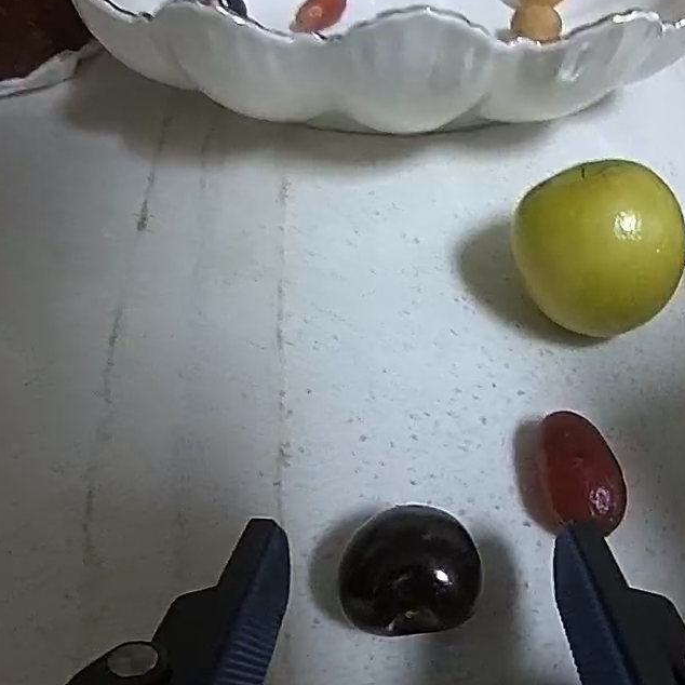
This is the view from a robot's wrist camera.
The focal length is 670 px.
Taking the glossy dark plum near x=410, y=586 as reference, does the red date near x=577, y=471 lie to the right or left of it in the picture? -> right
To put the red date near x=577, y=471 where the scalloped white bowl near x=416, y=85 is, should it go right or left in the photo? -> left
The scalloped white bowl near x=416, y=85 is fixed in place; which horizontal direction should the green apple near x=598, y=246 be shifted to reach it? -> left
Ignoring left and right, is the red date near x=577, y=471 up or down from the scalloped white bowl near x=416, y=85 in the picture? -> down
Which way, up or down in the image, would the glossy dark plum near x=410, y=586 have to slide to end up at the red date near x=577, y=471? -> up
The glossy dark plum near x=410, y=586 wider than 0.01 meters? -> yes
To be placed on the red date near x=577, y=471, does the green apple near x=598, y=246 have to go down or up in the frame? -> down
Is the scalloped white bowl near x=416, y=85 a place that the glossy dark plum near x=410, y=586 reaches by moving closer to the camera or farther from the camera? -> farther
